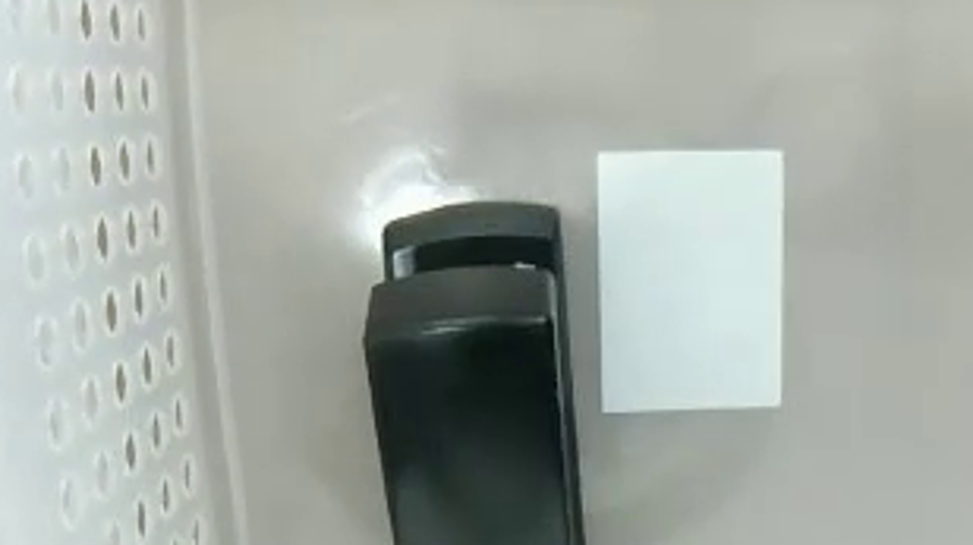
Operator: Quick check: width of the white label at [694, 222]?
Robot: About 35 millimetres across.
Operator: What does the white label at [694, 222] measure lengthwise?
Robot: Roughly 49 millimetres.
